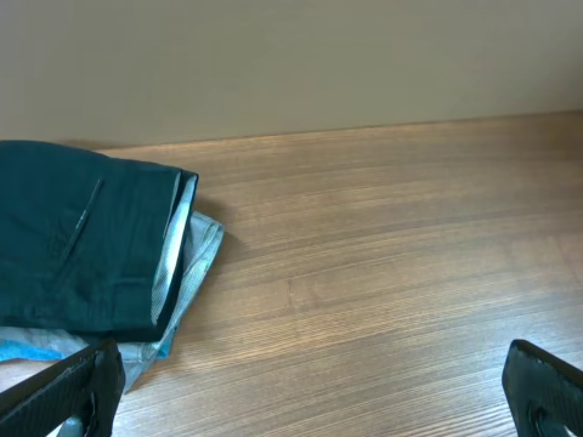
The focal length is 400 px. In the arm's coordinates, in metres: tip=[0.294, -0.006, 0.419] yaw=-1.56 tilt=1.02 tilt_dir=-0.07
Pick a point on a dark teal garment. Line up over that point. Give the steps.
Dark teal garment: pixel (55, 237)
Going straight down, the gripper lands: below the picture
Offset right in the picture ≈ -0.252 m
Offset up in the picture ≈ 0.193 m
Picture right, in the arm's axes = (cos(yaw), sin(yaw)) = (cos(-1.56), sin(-1.56)) = (0.011, -1.000)
Picture up, in the arm's axes = (-sin(yaw), cos(yaw)) = (1.000, 0.011)
Move = offset right × picture right + offset up × picture up = -0.252 × (0.011, -1.000) + 0.193 × (1.000, 0.011) = (0.190, 0.254) m
Target = tip + move = (0.294, -0.006) + (0.190, 0.254) = (0.484, 0.248) m
Length of the move = √(0.190² + 0.254²) = 0.317 m
Already lined up (within 0.02 m)? 0.317 ≥ 0.02, so no
